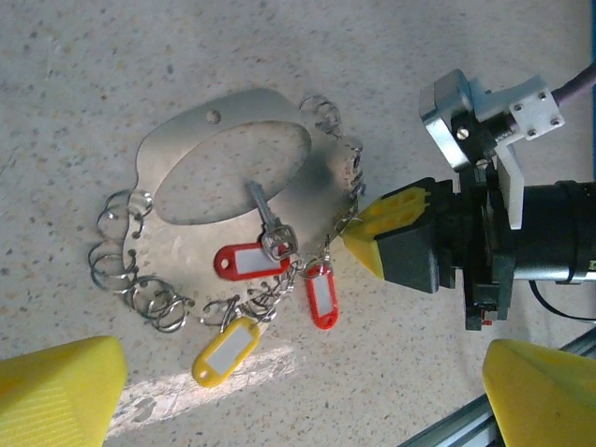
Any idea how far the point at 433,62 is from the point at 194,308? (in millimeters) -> Approximately 317 mm
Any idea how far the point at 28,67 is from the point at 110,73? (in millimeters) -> Approximately 35 mm
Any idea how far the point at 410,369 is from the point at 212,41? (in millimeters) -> Approximately 313 mm
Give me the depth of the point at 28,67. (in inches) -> Approximately 6.8 in
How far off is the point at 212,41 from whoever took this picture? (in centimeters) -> Approximately 22.5 cm
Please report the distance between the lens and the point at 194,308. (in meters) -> Approximately 0.218 m
